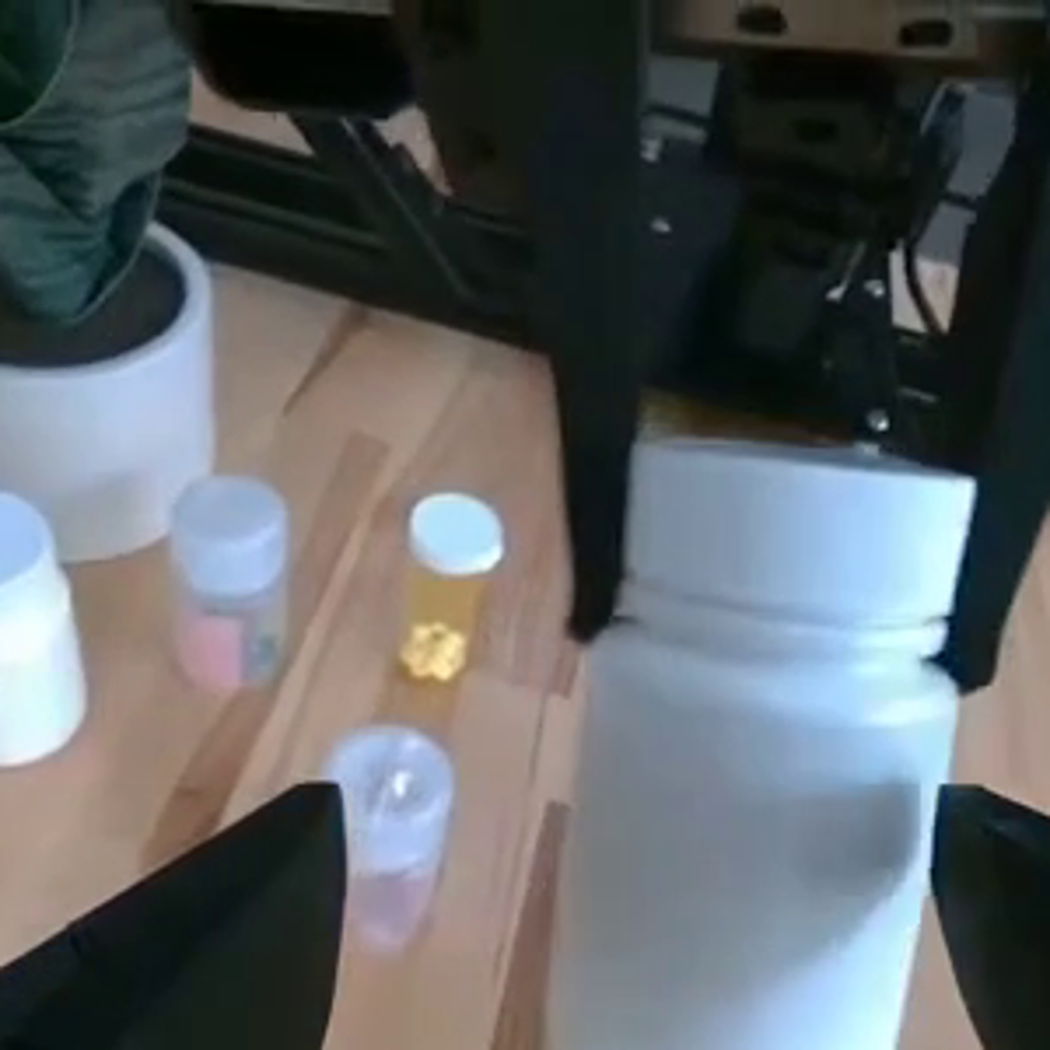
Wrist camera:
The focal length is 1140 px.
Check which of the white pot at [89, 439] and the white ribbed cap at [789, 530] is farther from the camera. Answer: Farther: the white pot
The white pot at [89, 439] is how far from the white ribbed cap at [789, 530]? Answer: My estimate is 11 inches.
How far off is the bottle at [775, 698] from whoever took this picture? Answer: Estimated at 4 inches.
